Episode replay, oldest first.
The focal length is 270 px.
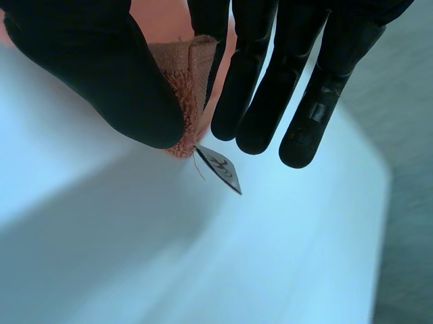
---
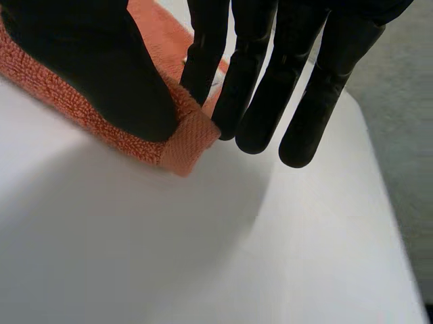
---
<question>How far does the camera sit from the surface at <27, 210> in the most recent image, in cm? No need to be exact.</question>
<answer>about 10 centimetres</answer>
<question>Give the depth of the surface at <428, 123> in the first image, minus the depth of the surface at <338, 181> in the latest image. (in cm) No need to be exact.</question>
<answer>31 centimetres</answer>
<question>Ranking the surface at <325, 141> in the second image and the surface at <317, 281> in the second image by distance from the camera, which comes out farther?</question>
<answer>the surface at <325, 141> in the second image</answer>
